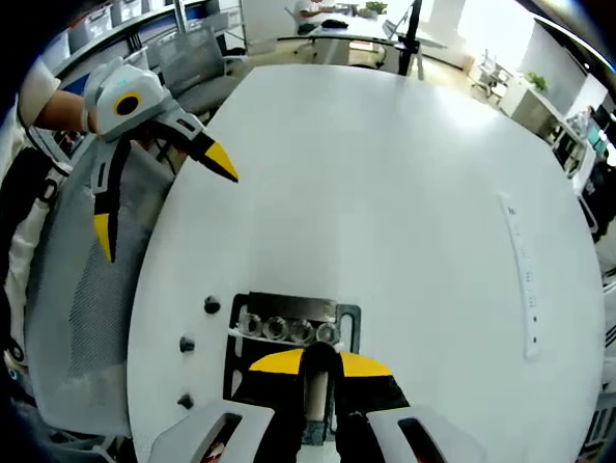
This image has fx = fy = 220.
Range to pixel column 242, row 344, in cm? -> 20.2 centimetres
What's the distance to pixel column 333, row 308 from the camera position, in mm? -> 180 millimetres
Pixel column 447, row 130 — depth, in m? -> 0.374 metres
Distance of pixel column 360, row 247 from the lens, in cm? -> 25.3 centimetres
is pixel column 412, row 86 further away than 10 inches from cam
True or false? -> true
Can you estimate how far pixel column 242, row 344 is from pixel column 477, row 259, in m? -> 0.320 metres
